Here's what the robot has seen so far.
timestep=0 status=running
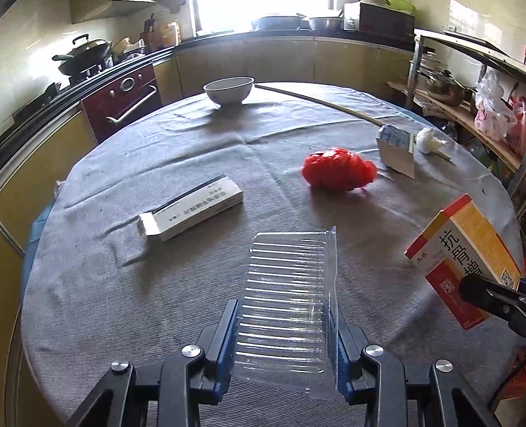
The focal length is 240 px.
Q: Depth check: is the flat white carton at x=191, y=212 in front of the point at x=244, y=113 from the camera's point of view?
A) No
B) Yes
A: B
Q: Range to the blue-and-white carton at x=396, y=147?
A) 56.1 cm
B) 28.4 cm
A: B
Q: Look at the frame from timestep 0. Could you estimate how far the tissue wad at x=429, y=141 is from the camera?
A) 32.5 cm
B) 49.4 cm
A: A
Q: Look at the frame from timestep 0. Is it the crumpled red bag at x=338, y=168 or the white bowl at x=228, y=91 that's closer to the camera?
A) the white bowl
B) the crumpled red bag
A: B
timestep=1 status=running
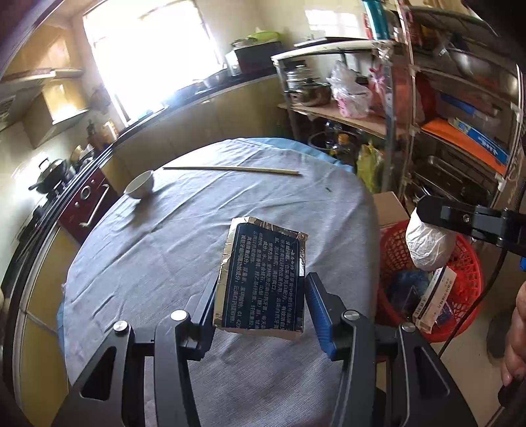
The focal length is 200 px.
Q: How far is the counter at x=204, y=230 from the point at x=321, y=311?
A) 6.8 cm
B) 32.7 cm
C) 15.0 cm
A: B
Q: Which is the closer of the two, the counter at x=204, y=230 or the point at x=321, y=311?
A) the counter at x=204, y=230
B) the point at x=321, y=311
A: B
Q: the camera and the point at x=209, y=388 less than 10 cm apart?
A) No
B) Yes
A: A
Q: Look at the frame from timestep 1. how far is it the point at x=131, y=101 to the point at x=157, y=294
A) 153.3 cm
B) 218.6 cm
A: B
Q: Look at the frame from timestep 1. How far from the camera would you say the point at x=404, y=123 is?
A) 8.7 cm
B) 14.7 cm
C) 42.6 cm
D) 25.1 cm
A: C
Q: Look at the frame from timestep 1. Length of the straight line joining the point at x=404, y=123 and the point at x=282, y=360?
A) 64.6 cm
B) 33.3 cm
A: A
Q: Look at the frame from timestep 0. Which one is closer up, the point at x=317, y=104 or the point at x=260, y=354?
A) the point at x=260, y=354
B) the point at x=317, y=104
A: A
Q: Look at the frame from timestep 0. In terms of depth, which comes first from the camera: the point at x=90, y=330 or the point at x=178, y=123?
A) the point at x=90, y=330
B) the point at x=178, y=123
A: A
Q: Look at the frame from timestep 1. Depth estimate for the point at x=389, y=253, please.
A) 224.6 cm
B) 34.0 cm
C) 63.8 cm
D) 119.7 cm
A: B
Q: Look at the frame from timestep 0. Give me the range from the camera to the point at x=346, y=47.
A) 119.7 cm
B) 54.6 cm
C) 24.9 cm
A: A
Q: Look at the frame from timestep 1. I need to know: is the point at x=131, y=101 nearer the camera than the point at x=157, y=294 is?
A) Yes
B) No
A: B
